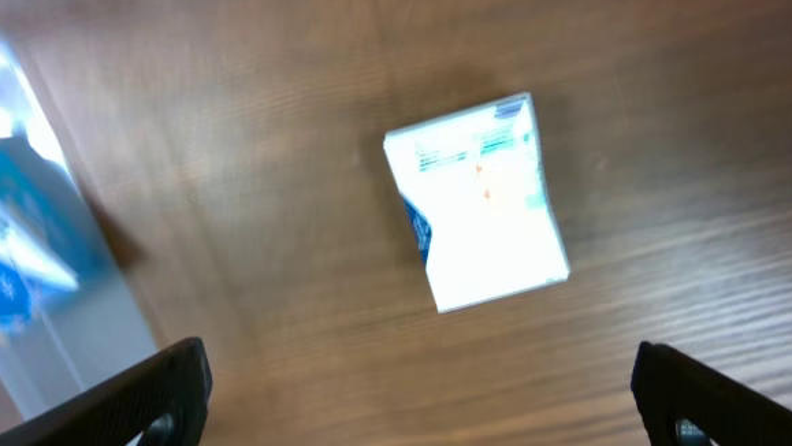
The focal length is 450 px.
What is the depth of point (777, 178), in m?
0.280
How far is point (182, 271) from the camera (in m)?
0.305
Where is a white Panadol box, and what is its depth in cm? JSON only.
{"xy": [465, 156], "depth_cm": 23.9}
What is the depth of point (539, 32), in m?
0.264
